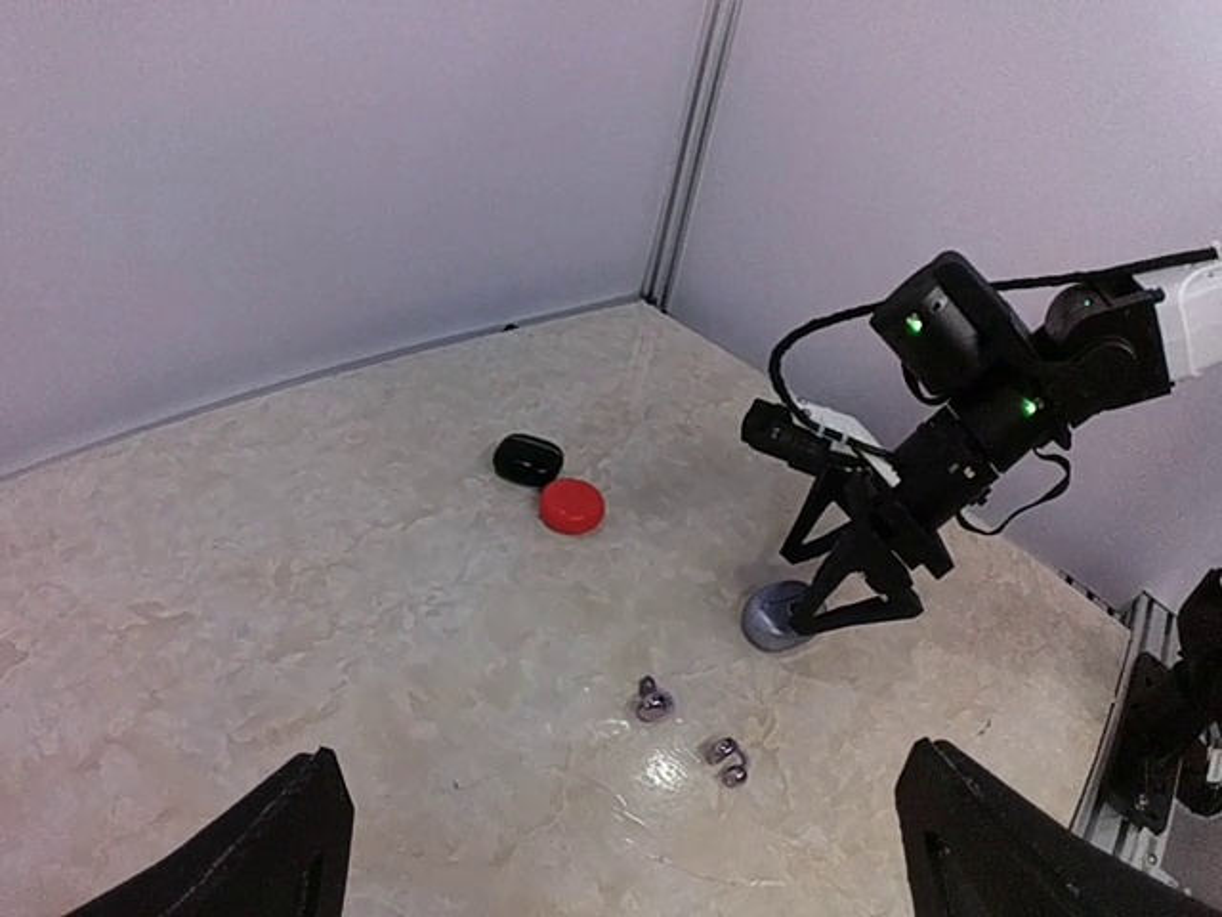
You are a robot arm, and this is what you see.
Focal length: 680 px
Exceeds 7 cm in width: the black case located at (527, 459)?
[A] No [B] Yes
A

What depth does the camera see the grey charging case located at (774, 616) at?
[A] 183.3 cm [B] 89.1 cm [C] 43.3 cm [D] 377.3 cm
C

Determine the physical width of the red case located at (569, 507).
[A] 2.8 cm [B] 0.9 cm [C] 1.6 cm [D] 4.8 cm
D

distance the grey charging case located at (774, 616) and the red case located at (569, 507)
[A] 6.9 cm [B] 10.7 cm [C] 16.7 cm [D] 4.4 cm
C

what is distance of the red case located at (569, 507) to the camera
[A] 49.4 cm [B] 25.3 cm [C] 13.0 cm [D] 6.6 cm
A

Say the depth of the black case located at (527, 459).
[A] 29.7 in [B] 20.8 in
B

